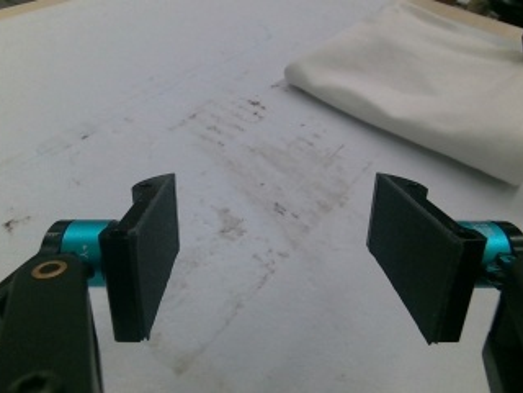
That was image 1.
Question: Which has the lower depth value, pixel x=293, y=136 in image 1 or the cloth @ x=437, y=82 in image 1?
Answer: pixel x=293, y=136 in image 1

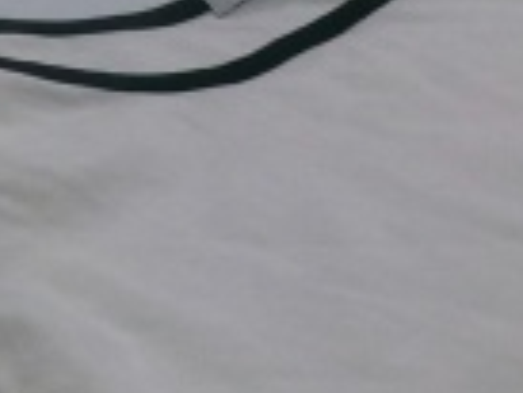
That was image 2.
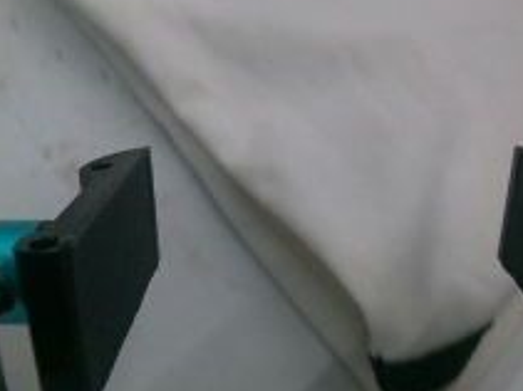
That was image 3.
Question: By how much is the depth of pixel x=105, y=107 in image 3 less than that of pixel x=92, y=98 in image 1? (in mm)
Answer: 117 mm

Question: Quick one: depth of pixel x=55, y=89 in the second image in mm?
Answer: 239 mm

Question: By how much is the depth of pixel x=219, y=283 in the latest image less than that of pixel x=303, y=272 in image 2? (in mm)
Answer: 57 mm

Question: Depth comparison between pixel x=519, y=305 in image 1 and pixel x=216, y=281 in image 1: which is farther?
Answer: pixel x=216, y=281 in image 1

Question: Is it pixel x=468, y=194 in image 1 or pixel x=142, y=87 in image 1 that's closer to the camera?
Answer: pixel x=468, y=194 in image 1

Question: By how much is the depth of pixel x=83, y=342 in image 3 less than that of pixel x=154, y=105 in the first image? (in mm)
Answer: 194 mm

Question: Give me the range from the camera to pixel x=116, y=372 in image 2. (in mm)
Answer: 156 mm

